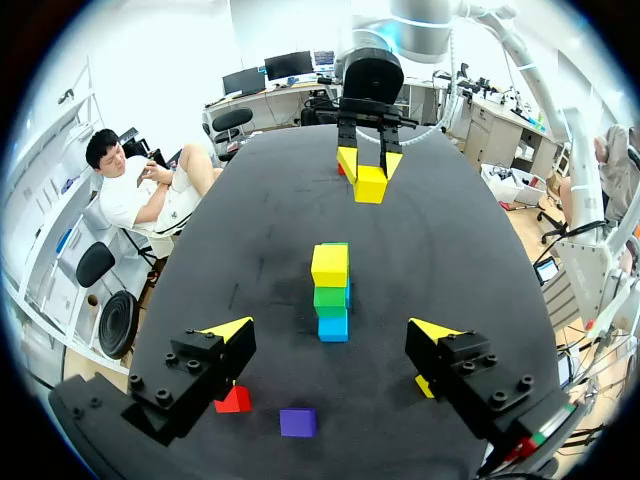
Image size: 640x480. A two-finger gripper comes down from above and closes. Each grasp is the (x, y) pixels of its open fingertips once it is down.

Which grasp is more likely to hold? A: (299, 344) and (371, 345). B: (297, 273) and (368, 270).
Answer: B

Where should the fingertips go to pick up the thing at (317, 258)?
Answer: [[289, 300], [372, 274]]

